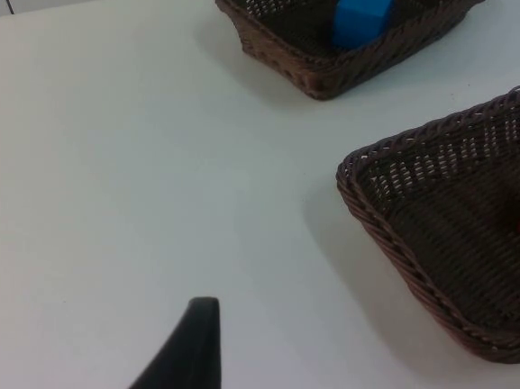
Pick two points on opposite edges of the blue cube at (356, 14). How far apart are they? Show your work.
Physical size ≈ 5.5 cm
Edges: (335, 9), (387, 23)
Size in pixels = sqrt((387 - 335)^2 + (23 - 9)^2) = 54 px
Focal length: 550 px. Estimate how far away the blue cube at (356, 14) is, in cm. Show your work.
Distance = focal length * physical size / size in pixels = 550 * 5.5 / 54 = 56.0 cm
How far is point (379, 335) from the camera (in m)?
0.415
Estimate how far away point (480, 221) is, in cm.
46.7
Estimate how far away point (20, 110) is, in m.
0.591
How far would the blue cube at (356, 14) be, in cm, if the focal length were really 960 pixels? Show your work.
Distance = focal length * physical size / size in pixels = 960 * 5.5 / 54 = 97.8 cm
